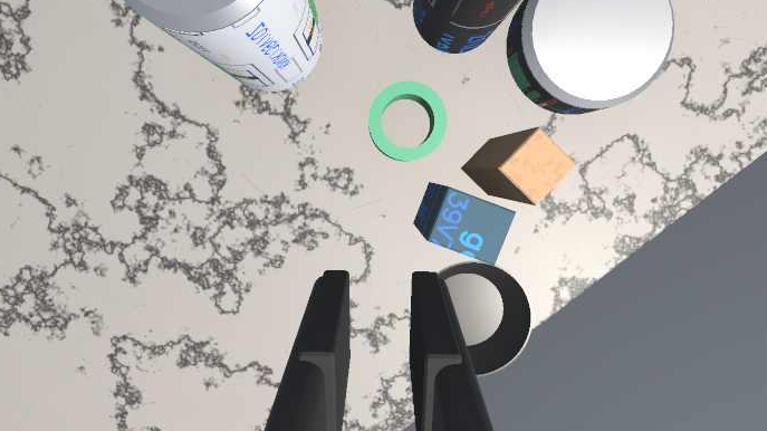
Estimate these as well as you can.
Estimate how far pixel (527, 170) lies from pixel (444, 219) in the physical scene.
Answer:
roughly 4.4 cm
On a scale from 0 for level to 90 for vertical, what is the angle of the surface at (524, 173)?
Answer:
roughly 0°
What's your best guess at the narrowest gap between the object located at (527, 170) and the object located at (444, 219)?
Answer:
roughly 0.6 cm
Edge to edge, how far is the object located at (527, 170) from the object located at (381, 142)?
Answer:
roughly 2.2 cm
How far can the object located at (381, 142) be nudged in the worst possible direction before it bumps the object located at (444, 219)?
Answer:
roughly 1.7 cm
